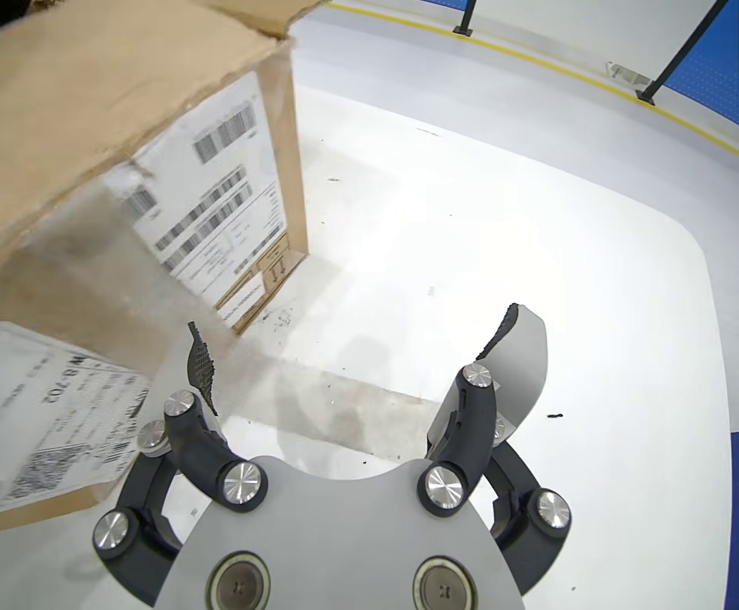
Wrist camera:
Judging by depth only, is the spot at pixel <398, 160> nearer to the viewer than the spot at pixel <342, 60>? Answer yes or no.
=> yes
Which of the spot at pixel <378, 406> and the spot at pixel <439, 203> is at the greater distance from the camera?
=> spot at pixel <439, 203>
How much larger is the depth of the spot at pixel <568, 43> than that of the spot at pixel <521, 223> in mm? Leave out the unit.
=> 1481
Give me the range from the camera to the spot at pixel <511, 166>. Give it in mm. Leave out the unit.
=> 330
